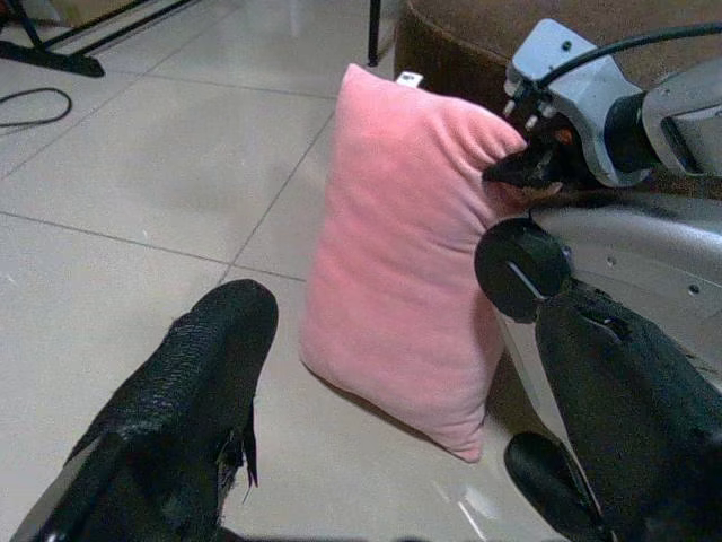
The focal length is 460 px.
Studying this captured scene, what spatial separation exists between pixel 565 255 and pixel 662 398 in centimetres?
29.4

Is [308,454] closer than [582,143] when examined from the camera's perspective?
No

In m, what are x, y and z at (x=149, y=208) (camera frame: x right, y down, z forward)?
(-0.404, -0.112, 0.856)

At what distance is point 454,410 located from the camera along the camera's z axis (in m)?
0.537

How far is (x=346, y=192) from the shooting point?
0.502m

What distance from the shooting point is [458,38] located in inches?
18.48

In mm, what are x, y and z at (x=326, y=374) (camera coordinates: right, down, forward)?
(-53, 139, 610)

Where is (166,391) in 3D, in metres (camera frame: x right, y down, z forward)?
(-0.027, 0.016, 0.062)

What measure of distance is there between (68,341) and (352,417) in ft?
1.393

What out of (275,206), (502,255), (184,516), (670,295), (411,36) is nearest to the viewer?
(184,516)

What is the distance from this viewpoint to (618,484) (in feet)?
0.240

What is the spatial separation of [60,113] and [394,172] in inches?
39.55

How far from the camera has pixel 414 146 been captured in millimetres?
439

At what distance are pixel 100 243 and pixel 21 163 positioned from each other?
0.335m

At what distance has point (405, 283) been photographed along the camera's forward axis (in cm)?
47.9

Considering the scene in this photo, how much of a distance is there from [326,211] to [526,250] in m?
0.265

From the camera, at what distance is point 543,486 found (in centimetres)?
54.0

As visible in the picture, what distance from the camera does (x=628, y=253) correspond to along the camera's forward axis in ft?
0.974

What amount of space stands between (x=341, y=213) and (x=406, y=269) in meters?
0.100

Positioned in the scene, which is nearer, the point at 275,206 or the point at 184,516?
the point at 184,516

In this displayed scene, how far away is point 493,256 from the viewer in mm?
376

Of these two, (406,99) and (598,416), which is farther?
(406,99)

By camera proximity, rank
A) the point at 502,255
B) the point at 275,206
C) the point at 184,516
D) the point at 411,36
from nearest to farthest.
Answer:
the point at 184,516 → the point at 502,255 → the point at 411,36 → the point at 275,206
